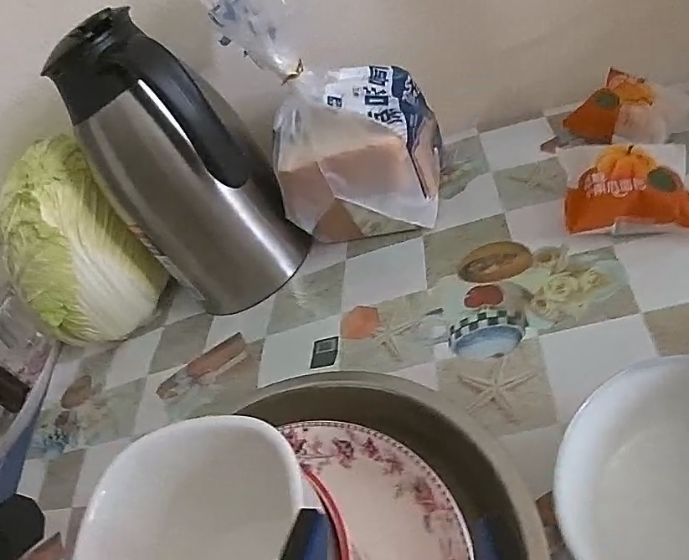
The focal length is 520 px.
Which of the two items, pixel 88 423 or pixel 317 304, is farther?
pixel 88 423

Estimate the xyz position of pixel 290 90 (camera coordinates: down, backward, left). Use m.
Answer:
(-0.144, -0.368, 0.042)

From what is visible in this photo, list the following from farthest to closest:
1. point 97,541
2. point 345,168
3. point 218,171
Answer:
point 345,168 → point 218,171 → point 97,541

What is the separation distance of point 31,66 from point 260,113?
0.265m

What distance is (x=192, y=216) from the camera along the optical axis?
390mm

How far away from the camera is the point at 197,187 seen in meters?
0.380

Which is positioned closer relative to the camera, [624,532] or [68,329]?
[624,532]

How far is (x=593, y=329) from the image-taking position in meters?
0.281

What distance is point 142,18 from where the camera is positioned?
1.376ft

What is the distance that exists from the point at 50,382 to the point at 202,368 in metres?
0.259

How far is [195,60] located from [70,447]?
387mm

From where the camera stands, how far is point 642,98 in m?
0.358

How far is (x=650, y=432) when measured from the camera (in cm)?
19.8

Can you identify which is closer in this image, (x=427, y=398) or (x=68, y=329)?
(x=427, y=398)

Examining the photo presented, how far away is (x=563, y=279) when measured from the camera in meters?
0.316

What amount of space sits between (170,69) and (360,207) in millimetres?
176

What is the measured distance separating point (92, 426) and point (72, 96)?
29.6 centimetres

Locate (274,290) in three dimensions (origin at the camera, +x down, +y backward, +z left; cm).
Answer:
(0.8, -44.2, 6.1)

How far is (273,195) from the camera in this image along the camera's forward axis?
42.2cm

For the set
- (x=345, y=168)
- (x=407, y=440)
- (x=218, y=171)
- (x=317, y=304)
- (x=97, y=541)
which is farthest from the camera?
(x=317, y=304)

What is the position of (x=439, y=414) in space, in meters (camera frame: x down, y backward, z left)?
(0.060, -0.222, -0.042)

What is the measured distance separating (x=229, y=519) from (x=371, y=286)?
0.230 meters

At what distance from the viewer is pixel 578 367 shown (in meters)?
0.269
